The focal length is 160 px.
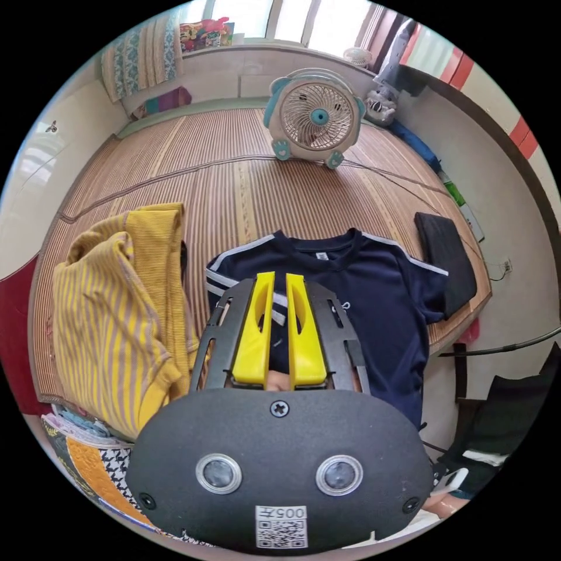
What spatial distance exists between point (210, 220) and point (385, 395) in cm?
52.5

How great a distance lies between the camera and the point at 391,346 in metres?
0.297

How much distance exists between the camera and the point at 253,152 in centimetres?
41.0

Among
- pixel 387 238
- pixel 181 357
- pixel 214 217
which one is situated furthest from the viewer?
pixel 387 238

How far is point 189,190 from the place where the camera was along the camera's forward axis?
0.343 m

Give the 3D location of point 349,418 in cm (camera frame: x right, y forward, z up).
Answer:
(2.3, 4.2, -4.6)

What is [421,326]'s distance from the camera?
30.8 centimetres

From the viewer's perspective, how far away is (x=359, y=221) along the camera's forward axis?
380 millimetres

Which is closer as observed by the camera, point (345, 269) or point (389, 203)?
point (345, 269)

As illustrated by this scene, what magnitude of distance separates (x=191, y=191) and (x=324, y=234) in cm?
34.4

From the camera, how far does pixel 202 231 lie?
0.307 meters

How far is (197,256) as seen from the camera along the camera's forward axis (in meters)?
0.289

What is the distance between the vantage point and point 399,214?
1.373ft

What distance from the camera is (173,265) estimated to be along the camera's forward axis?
0.176 metres

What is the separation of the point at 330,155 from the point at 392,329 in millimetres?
502

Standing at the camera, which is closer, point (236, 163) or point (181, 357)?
point (181, 357)

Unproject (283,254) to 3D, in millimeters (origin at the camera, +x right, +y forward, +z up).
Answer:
(2, 306, 54)

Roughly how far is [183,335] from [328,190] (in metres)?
0.462

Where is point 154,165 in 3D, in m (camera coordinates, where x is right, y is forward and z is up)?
(-0.434, 0.365, 0.401)

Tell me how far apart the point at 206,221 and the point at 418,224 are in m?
0.582

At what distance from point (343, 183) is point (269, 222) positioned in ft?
0.930

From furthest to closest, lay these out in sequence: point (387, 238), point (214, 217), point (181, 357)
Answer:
point (387, 238) > point (214, 217) > point (181, 357)

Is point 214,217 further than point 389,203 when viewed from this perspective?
No
